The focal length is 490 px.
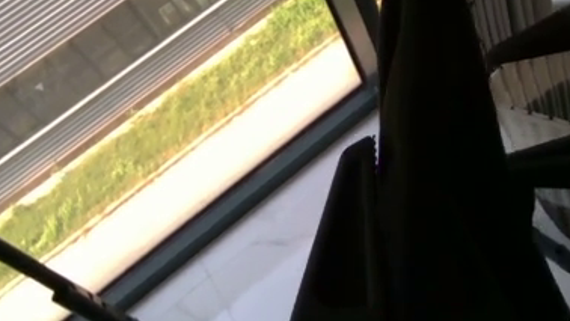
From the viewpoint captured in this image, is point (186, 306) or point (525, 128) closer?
point (525, 128)

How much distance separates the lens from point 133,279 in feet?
4.363

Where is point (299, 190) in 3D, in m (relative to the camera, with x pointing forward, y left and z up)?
(1.335, -0.042, -0.081)

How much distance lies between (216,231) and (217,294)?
0.180 metres

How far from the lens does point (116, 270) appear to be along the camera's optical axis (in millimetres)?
1348

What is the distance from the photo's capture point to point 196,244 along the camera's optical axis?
133.8 cm

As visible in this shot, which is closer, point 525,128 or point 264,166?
point 525,128

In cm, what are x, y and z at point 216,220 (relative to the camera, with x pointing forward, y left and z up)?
(134.6, 17.9, -16.1)

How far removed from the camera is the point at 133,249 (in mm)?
1350

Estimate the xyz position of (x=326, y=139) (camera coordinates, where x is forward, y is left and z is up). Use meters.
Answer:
(1.387, -0.120, 0.060)

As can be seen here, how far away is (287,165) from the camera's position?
4.504ft

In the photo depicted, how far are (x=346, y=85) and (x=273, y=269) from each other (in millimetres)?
565

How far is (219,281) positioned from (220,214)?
183 mm

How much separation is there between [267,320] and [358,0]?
79.4cm

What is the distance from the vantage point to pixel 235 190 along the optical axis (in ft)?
4.546

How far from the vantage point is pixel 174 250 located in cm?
133.2

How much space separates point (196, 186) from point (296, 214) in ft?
0.968

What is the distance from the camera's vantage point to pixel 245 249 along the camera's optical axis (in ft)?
4.216

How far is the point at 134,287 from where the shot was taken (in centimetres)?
131.3

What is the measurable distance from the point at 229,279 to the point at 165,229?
0.808 feet
